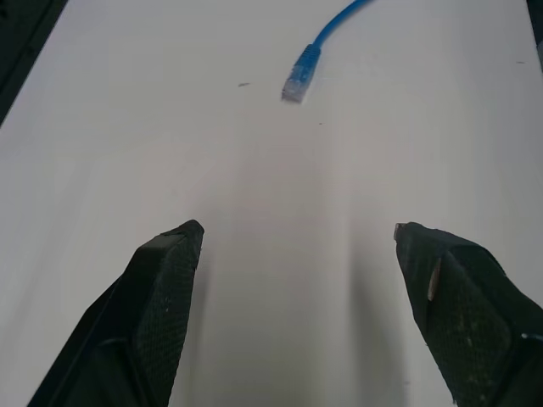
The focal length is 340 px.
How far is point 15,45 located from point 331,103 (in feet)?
0.690

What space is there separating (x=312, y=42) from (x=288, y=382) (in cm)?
18.6

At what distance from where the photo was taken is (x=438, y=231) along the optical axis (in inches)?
3.41

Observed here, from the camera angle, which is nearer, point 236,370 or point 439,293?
point 439,293

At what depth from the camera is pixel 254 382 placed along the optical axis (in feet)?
0.401

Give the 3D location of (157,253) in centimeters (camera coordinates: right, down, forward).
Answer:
(-2.6, 1.1, 7.6)

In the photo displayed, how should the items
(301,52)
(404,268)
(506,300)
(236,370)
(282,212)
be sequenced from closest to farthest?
1. (506,300)
2. (404,268)
3. (236,370)
4. (282,212)
5. (301,52)

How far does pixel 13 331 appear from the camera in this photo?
139mm

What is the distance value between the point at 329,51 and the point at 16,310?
20.9 cm

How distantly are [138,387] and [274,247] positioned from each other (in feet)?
0.303

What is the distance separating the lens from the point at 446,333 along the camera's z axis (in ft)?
0.239

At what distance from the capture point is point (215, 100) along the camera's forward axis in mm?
191

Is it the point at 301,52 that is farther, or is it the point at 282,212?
the point at 301,52

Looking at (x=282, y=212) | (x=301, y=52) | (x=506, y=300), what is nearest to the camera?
(x=506, y=300)

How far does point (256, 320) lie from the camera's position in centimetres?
13.4

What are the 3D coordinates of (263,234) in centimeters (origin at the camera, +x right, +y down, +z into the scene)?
(-0.4, 1.3, 15.2)

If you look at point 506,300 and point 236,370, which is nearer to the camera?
point 506,300

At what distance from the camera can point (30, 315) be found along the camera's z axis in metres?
0.142

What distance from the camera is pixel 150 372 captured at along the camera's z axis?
0.209 ft

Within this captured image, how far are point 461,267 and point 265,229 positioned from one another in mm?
95

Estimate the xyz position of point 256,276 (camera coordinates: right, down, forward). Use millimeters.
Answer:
(-6, 31, 142)

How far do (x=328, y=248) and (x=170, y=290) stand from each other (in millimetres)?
88

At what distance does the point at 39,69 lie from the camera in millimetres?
219
